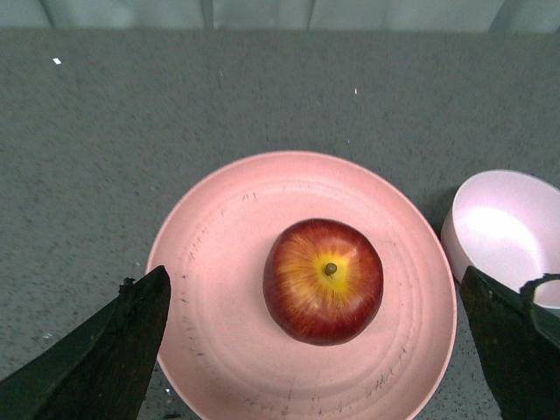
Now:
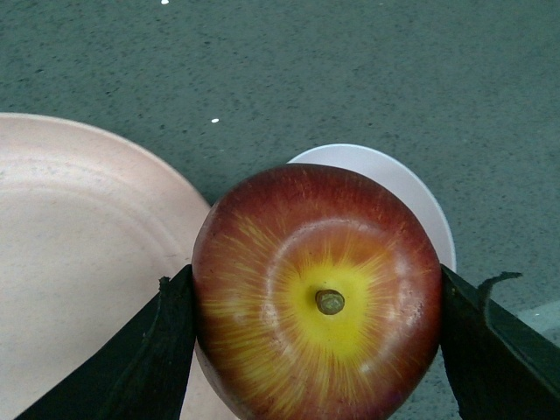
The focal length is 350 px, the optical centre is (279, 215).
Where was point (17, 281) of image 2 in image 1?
hidden
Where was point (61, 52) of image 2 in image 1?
[303, 122]
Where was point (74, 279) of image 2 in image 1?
hidden
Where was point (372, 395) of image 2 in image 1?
moved
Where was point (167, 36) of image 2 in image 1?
[361, 111]
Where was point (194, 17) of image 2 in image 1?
[375, 99]
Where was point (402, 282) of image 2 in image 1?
moved
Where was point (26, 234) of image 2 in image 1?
hidden
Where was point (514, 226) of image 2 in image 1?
out of view
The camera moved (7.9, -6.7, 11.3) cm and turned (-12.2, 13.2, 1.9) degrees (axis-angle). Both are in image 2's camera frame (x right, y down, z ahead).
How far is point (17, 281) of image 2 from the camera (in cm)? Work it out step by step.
Same point in image 1: hidden, so can't triangulate
Estimated depth ≈ 16.8 cm
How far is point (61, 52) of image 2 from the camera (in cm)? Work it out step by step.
Same point in image 1: (303, 122)
Lens distortion: small
Without the rotation = (303, 122) rotated by (12.2, -13.2, -1.9) degrees = (215, 35)
Parallax in x = 215 − 61 = 154 px
Pixels from centre = 215 − 279 = -64 px
Depth = (focal length × move right − pixels from centre × move ahead) / parallax = (350 × 7.9 − (-64) × 11.3) / 154 = (2765 − (-723.2)) / 154 = 3488.2 / 154 = 22.7 cm
